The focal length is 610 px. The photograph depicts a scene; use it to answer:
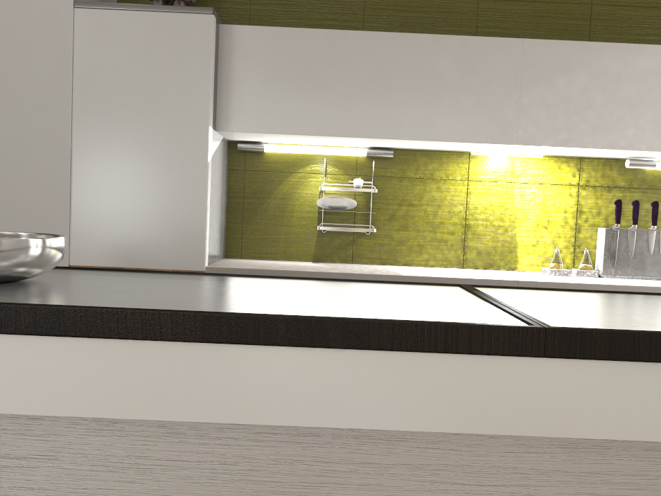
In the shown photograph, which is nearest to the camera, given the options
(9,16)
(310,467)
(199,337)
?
(199,337)

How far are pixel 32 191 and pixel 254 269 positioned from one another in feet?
3.00

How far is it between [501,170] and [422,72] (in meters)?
0.66

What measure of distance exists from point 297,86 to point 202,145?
1.52ft

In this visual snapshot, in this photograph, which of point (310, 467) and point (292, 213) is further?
point (292, 213)

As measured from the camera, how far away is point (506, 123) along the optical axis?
2.52 m

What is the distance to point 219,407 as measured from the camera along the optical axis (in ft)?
3.53

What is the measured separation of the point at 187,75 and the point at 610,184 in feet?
6.44

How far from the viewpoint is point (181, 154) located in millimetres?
2392

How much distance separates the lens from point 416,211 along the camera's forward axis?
2873 mm

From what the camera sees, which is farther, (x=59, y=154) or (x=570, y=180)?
(x=570, y=180)

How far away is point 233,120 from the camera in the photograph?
252 centimetres

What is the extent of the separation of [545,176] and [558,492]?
1.86 meters

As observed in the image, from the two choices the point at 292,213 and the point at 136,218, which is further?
the point at 292,213

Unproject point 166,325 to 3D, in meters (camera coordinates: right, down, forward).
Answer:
(-0.28, 0.13, 1.06)

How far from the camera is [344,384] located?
108cm

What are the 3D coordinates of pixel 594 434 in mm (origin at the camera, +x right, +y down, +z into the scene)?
(465, 328, 1083)

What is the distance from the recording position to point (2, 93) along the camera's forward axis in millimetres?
2373

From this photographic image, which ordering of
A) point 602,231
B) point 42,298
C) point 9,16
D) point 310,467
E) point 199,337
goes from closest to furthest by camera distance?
point 199,337 → point 42,298 → point 310,467 → point 9,16 → point 602,231

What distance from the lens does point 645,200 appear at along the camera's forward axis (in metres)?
2.88

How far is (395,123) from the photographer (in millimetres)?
2519

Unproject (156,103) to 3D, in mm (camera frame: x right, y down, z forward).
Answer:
(-675, -559, 2381)

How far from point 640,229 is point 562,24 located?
1.00 meters
